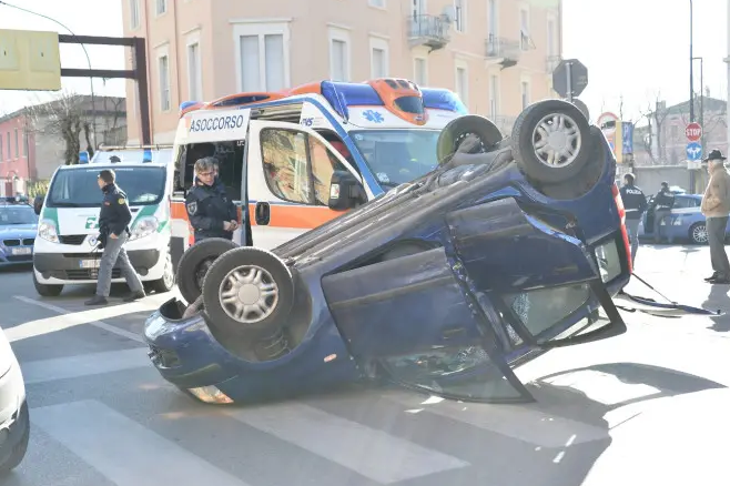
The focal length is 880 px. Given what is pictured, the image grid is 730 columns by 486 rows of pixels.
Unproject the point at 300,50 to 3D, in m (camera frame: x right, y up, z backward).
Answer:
(-2.10, 6.24, -28.33)

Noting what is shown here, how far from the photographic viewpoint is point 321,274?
17.7ft

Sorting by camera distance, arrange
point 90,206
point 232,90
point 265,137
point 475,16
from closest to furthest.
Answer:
point 265,137
point 90,206
point 232,90
point 475,16

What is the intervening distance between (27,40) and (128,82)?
8.77m

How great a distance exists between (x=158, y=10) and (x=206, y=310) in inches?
1135

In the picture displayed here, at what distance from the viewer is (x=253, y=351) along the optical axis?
5384mm

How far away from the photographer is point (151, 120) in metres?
33.3

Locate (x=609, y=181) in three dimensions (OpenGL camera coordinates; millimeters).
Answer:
(1594, 401, -5710)

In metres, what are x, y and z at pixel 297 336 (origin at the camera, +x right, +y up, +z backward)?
(-0.41, -0.57, -5.35)

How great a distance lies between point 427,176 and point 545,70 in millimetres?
37686

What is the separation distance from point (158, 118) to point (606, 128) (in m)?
21.0

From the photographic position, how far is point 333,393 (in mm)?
5925

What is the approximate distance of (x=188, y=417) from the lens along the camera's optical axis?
5478 millimetres

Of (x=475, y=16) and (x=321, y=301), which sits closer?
(x=321, y=301)

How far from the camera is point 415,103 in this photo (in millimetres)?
9953

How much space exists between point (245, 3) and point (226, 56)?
178 cm

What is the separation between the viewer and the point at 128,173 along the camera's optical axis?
13.1m

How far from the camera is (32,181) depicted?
52.2 m

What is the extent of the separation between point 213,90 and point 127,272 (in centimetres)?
1802

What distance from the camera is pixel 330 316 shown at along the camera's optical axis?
5.31 metres

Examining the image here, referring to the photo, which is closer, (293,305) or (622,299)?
(293,305)

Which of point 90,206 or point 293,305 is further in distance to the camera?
point 90,206

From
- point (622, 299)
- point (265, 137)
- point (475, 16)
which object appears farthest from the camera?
point (475, 16)
